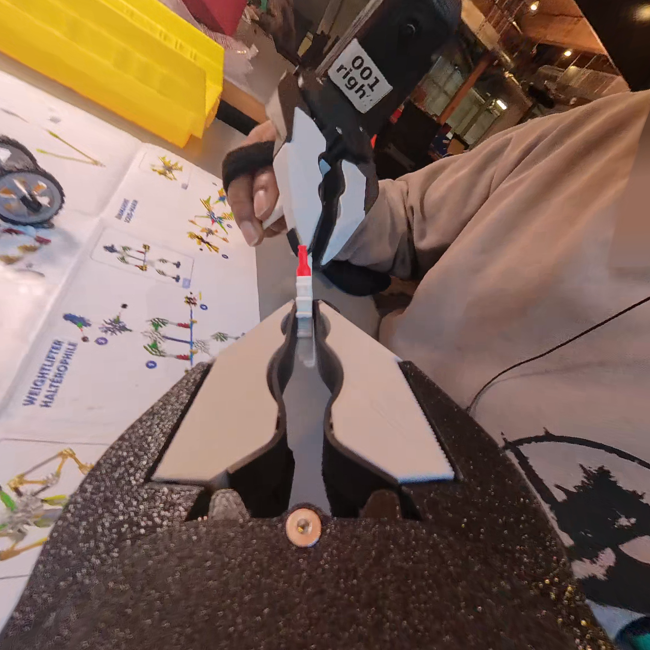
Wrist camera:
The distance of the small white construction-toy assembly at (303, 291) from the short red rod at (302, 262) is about 15 mm.
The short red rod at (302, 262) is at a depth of 133 mm.
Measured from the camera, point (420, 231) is 416 mm away.
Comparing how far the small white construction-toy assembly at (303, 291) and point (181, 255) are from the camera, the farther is point (181, 255).
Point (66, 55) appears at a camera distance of 342 mm.
